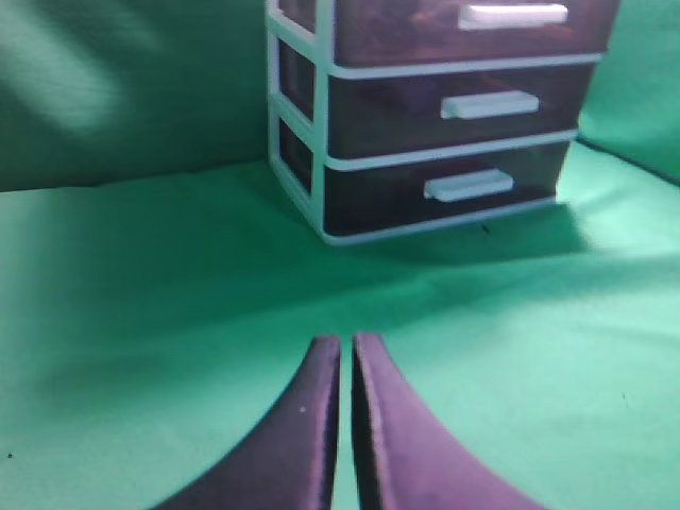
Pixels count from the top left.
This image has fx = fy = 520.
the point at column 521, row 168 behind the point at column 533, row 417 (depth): 9.3 inches.
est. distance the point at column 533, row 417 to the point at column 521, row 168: 12.9 inches.
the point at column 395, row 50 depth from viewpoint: 19.1 inches.
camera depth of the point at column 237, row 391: 15.8 inches.
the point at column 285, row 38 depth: 23.2 inches.
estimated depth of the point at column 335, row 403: 3.6 inches.
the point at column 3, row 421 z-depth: 14.4 inches.
